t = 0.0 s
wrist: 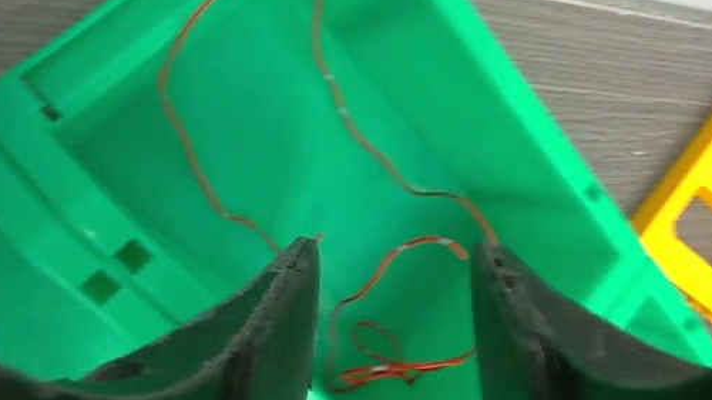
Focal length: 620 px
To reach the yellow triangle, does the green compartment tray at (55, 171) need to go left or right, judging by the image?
Right.
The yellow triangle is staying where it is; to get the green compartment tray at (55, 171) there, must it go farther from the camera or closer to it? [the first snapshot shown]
Farther.
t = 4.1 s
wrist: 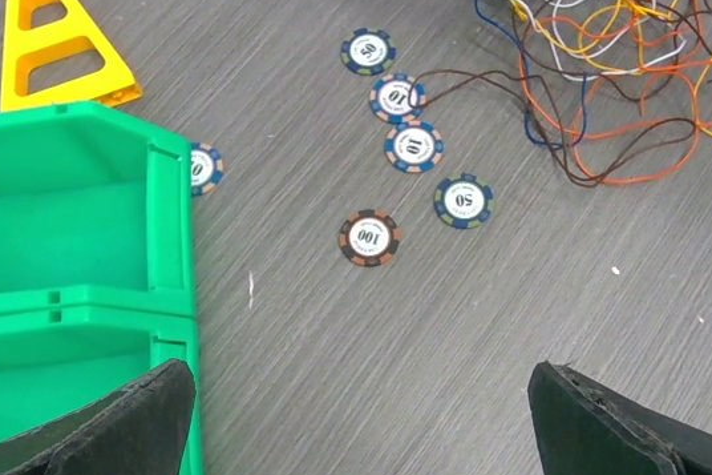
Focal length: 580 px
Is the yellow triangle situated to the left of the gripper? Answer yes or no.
Yes.
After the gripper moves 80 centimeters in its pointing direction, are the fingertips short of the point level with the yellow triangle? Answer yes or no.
No.
